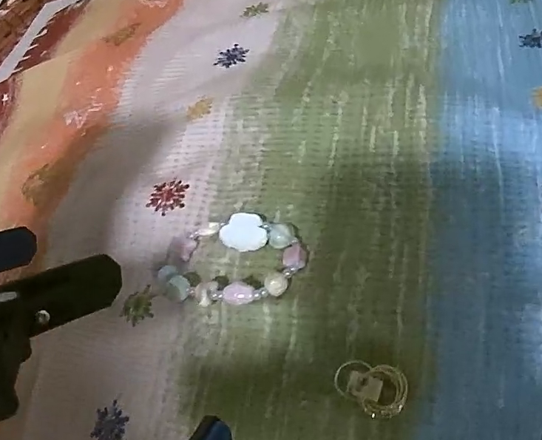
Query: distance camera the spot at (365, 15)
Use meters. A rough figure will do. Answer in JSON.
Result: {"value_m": 0.28}
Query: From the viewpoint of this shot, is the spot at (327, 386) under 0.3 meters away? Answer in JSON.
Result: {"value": true}
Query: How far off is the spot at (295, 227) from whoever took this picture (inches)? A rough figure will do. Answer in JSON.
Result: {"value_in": 8}
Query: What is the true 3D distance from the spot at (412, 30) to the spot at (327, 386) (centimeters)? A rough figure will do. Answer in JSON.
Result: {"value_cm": 21}
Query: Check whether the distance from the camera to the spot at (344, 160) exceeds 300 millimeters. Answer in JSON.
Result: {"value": false}
